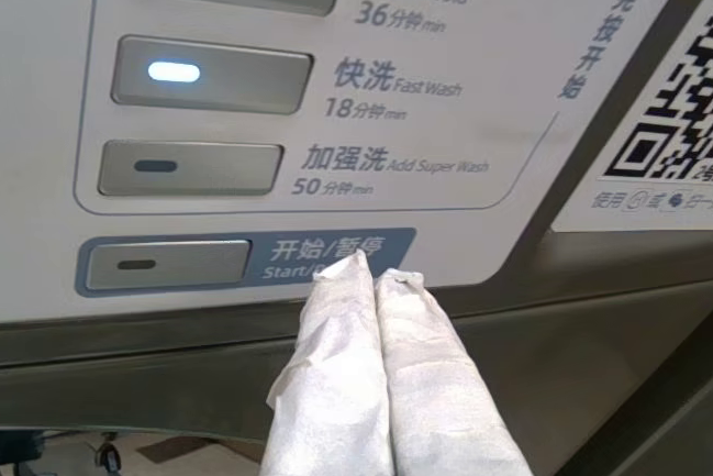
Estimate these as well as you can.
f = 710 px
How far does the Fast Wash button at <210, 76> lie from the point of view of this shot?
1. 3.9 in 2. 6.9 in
1. 3.9 in
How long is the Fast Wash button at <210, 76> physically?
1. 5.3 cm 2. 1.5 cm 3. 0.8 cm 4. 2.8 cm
4. 2.8 cm
